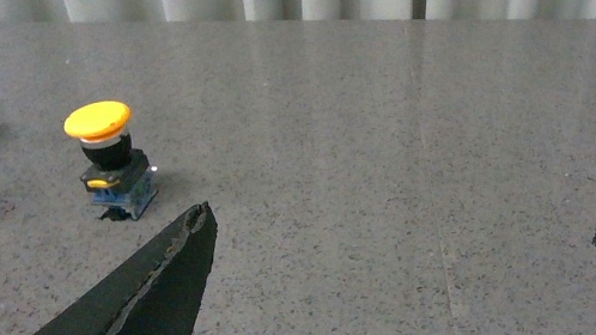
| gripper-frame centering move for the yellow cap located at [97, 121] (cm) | 17.4 to the left and 9.1 down |
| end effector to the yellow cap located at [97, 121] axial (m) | 0.184 |
